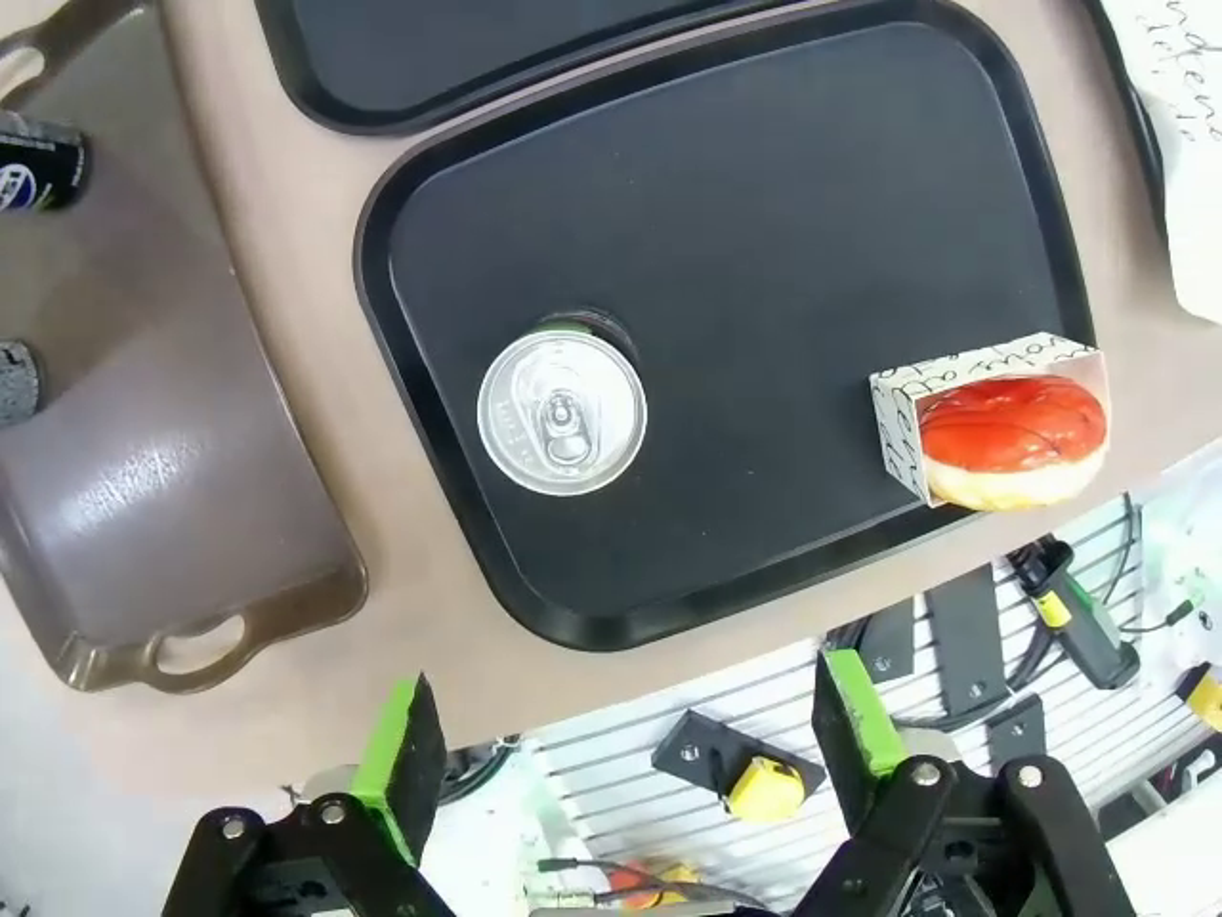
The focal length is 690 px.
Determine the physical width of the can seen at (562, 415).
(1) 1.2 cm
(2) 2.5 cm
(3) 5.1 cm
3
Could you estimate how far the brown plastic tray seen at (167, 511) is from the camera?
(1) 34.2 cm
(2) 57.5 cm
1
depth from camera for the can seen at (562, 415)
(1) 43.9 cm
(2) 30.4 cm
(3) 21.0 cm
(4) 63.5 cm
3
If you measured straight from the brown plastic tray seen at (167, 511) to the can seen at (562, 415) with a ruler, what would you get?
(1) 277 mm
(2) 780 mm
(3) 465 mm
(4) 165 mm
1
